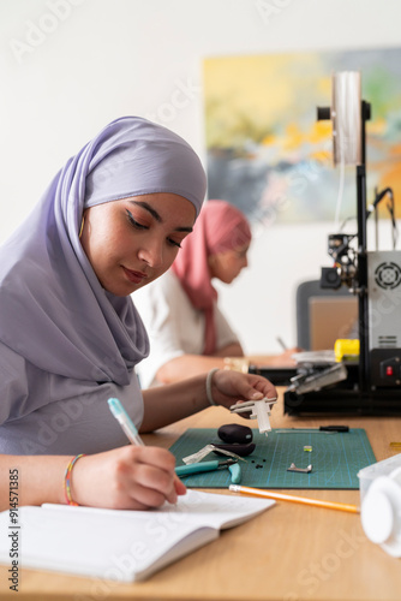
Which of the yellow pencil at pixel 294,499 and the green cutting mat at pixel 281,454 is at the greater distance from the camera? The farther one is the green cutting mat.
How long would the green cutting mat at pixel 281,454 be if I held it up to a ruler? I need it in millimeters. I'd guess 282 mm.
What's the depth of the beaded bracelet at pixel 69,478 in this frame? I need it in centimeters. The camera is 130.3 cm from the beaded bracelet at pixel 69,478.
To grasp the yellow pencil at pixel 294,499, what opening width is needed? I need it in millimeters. 6 mm or so.
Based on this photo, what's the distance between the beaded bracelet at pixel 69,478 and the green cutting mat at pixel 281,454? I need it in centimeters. roughly 38.4 cm
